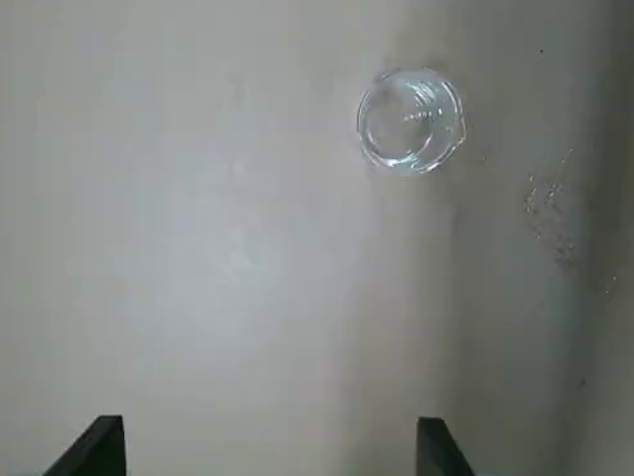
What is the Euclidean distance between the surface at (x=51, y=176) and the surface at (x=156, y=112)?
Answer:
Straight line: 15.4 cm.
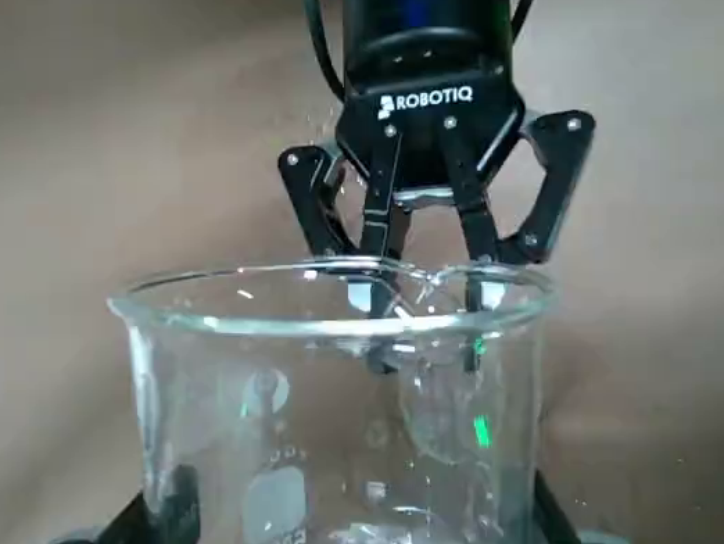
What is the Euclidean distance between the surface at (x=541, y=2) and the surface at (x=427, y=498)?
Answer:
Straight line: 45.3 cm.
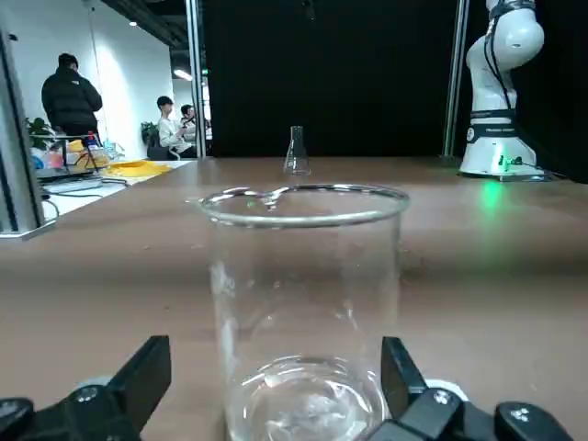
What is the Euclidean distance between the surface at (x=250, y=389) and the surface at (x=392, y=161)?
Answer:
Straight line: 138.9 cm.
